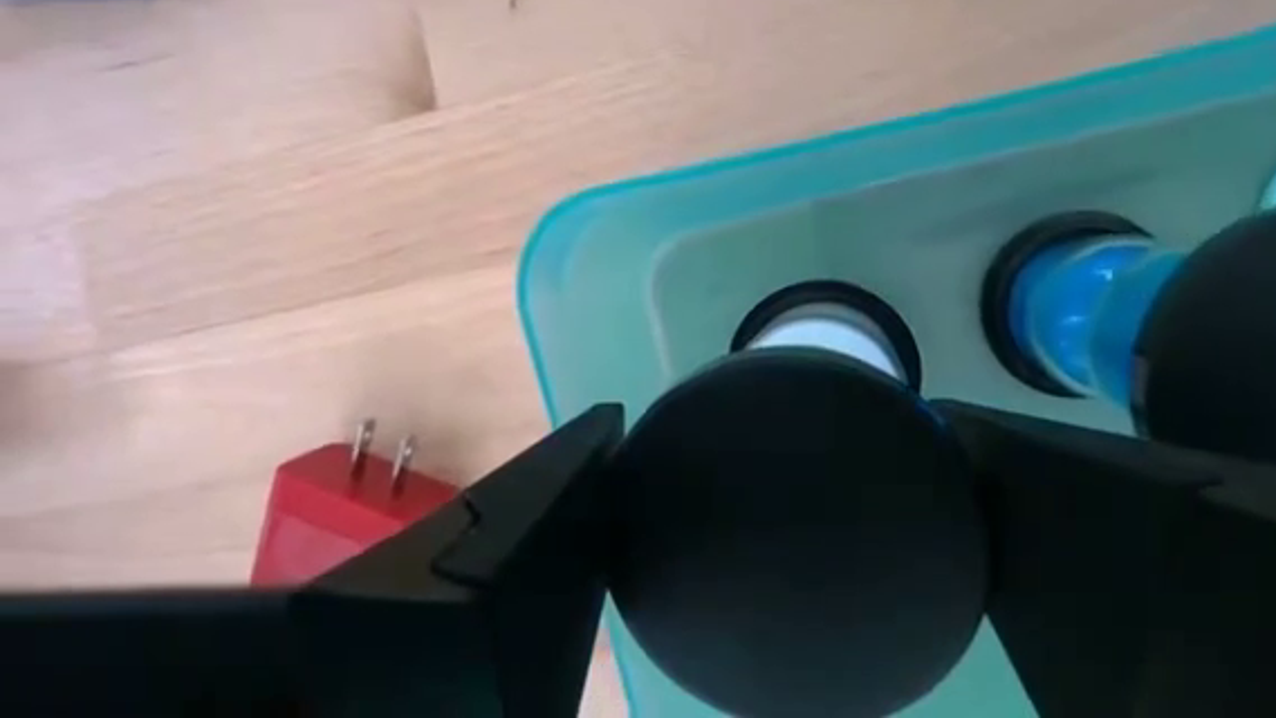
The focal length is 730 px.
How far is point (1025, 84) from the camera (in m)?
0.183
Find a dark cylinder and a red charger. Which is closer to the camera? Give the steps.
Dark cylinder: pixel (799, 499), depth ≈ 8.4 cm
Red charger: pixel (337, 521), depth ≈ 19.3 cm
Comparison: 8.4 < 19.3
Closer: dark cylinder
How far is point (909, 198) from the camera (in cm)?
19.0
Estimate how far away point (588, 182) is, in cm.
20.2
